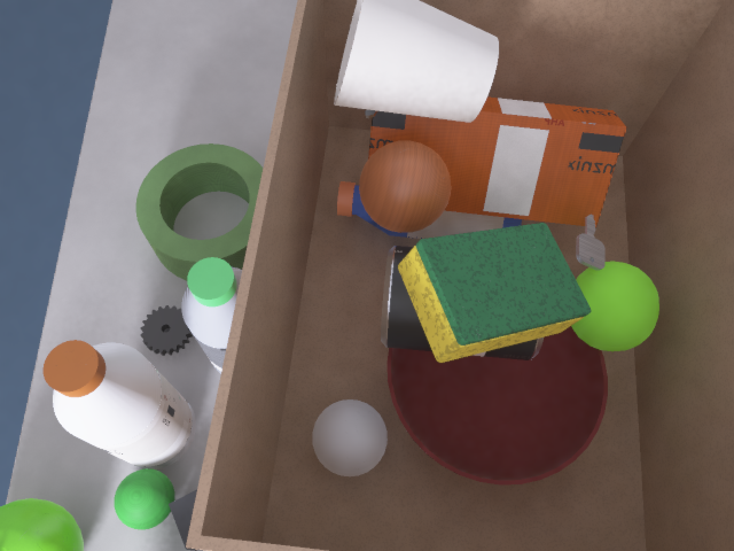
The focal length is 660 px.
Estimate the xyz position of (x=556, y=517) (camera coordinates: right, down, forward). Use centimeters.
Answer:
(14.6, 18.6, 50.8)

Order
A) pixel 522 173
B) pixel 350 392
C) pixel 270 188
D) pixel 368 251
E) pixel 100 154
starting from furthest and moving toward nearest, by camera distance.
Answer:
pixel 100 154 → pixel 368 251 → pixel 350 392 → pixel 522 173 → pixel 270 188

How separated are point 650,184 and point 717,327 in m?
0.18

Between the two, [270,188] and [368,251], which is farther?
[368,251]

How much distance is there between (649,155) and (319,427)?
0.37 meters

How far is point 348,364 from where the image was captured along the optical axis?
554mm

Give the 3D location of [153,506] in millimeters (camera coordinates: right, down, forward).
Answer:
(-153, 165, 472)

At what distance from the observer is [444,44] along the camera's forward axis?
417mm

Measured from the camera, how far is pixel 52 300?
575 mm

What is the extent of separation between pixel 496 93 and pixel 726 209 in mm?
225

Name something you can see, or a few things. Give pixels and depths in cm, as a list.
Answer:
- ball (349, 437): 47.4 cm
- box (518, 157): 50.0 cm
- key (590, 247): 47.1 cm

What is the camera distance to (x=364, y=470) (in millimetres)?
484

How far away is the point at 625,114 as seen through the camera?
59.0 cm

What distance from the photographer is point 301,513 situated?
505mm

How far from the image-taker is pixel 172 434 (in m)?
0.48

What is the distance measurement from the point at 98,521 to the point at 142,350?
13.6cm

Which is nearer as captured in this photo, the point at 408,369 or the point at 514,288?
the point at 514,288

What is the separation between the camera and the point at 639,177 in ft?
1.96
